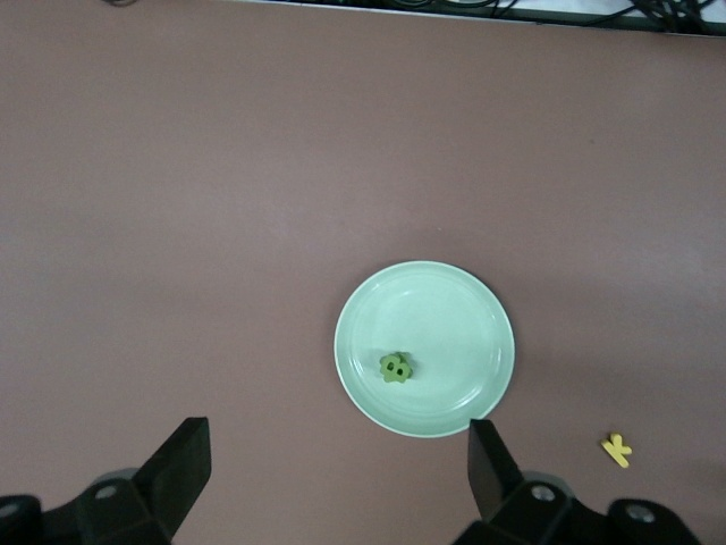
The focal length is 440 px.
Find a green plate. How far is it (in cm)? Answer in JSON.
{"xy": [427, 311], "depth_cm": 50.8}
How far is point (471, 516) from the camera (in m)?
0.520
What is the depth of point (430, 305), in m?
0.507
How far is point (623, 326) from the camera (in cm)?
48.1
